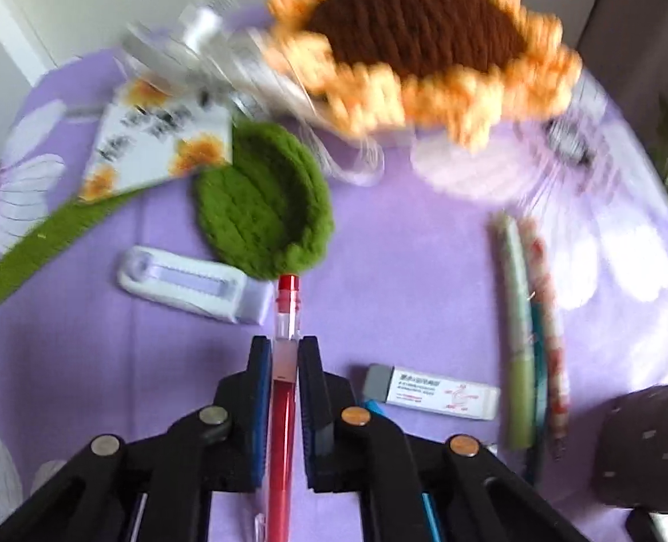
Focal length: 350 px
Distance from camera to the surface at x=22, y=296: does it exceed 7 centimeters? Yep.
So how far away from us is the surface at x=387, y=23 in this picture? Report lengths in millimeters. The camera is 142 millimeters from the surface at x=387, y=23.
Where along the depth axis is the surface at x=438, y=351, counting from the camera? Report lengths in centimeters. The depth is 15.3 centimeters.
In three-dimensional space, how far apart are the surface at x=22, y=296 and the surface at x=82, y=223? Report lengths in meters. Looks like 0.069 meters.
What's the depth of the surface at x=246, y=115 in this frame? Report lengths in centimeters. I'd say 15.8 centimeters.
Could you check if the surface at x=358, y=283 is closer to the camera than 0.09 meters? Nope.
